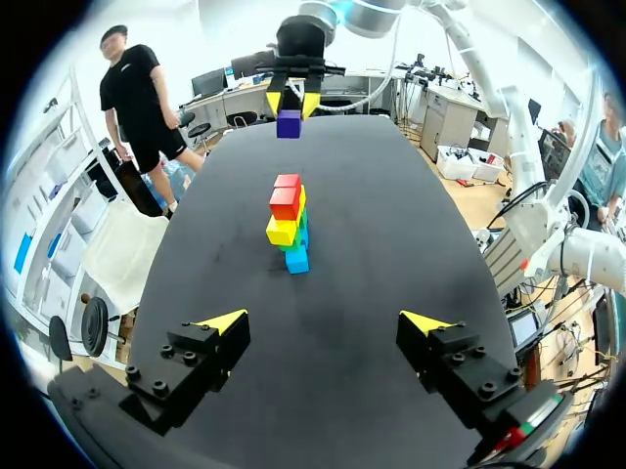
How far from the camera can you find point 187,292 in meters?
0.297

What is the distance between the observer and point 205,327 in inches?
2.62

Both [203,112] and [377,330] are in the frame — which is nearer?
[377,330]

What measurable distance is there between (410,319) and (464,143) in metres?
2.311

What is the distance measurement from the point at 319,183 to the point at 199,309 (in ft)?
1.162

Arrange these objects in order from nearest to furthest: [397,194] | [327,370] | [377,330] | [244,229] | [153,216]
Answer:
[327,370], [377,330], [244,229], [397,194], [153,216]

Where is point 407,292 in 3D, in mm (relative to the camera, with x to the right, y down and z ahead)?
(127, 81, 284)

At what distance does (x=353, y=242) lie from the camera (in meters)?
0.345

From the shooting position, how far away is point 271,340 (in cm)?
25.2

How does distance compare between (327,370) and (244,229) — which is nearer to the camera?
(327,370)

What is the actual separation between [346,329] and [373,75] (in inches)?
104.54

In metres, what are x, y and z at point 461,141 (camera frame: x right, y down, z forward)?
(1.414, -1.000, 1.576)

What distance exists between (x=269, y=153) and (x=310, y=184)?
0.698ft

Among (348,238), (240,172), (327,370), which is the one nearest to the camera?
(327,370)

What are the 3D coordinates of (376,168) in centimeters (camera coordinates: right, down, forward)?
(13.3, -17.5, 47.9)

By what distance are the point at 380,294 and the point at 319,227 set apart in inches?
6.33

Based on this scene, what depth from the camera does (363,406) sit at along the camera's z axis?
18.9 cm

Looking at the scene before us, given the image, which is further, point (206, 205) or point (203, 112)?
point (203, 112)

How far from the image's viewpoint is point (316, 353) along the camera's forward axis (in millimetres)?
239

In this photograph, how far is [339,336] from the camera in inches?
9.92

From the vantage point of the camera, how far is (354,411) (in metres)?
0.185

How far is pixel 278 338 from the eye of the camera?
0.253 m

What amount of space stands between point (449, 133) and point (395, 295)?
2.015 m
